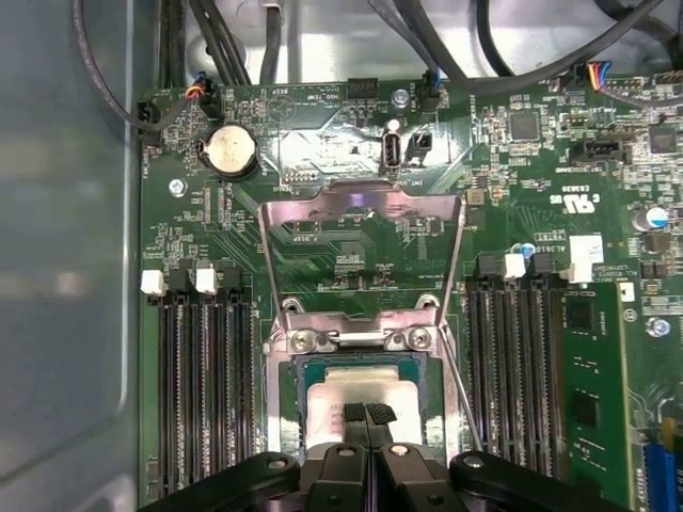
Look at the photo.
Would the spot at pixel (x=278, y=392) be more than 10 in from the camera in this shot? no
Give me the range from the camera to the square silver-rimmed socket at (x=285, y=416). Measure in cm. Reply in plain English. The square silver-rimmed socket at (x=285, y=416) sits 16.7 cm from the camera.
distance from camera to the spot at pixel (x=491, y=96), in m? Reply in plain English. The estimated depth of the spot at pixel (x=491, y=96) from the camera is 0.179 m.
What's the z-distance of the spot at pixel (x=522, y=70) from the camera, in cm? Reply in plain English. From the viewpoint of this photo, the spot at pixel (x=522, y=70) is 19.2 cm away.
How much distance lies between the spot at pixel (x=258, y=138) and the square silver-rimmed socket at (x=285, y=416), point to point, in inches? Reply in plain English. Going straight from the spot at pixel (x=258, y=138) to the square silver-rimmed socket at (x=285, y=416) covers 4.5 in.
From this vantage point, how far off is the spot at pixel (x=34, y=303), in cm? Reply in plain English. In this image, the depth of the spot at pixel (x=34, y=303) is roughly 11.9 cm.
